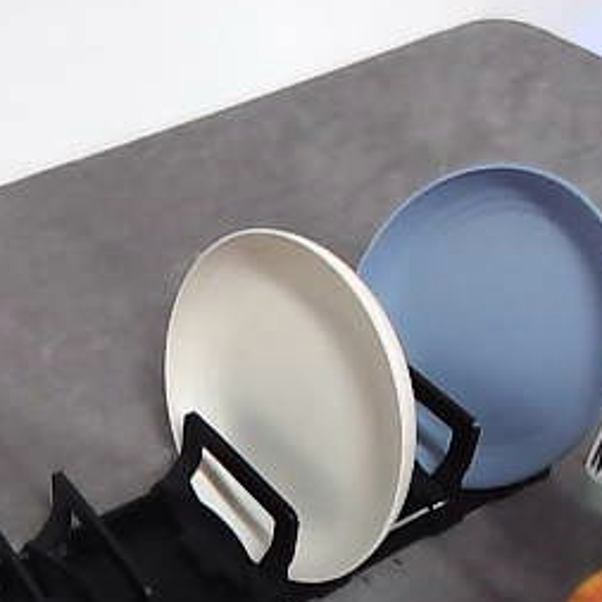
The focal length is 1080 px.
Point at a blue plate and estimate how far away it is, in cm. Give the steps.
Position in the image: (500, 270)
Edge pixels: (448, 176), (581, 439)
Span in the image = √((581 − 448)² + (439 − 176)²) = 295 px
Physical span ≈ 18.5 cm
Distance from the camera = focal length × physical span / span in the image = 1080 × 18.5 / 295 = 67.7 cm
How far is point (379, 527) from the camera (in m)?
0.551
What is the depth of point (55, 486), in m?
0.616
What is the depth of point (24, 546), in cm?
64.4
